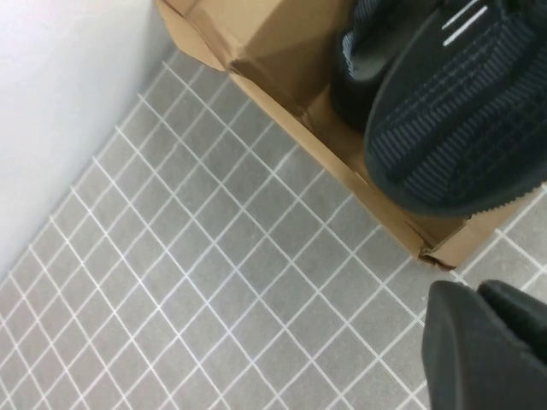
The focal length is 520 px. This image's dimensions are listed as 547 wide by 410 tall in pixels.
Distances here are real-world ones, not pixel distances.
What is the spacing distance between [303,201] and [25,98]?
307mm

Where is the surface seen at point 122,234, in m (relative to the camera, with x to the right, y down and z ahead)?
(-0.173, 0.021, 0.609)

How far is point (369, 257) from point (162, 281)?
23.5cm

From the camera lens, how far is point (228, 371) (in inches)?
20.37

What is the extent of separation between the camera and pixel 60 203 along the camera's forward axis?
2.185ft

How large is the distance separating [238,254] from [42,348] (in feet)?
0.980

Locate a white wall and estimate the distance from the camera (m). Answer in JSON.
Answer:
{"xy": [59, 111], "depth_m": 0.577}

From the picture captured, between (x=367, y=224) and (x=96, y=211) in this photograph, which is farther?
(x=96, y=211)

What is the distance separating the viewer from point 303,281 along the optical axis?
49.4 cm

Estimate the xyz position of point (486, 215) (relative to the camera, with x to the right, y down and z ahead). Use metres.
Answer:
(0.143, -0.001, 0.346)

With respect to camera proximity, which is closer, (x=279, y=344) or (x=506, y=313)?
(x=506, y=313)

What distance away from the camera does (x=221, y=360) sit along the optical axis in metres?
0.523

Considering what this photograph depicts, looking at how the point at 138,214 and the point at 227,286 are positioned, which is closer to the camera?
the point at 227,286

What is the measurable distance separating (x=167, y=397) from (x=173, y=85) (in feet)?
1.142

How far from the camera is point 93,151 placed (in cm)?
64.8

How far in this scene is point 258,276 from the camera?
1.699 feet

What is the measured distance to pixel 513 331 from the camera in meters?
0.089

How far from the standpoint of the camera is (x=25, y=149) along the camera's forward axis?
1.908 ft
